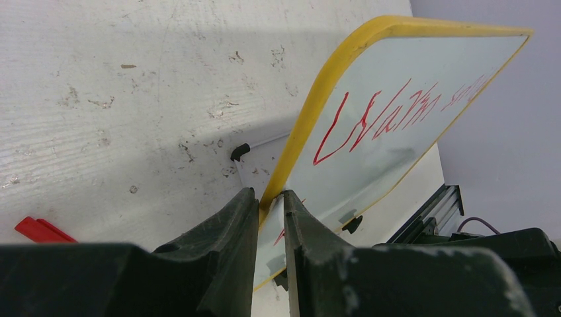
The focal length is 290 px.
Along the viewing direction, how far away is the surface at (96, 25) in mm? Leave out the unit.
236

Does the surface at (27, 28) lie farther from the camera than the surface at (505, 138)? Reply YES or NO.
NO

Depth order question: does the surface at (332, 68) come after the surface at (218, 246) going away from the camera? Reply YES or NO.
YES

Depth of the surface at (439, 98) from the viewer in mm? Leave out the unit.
230

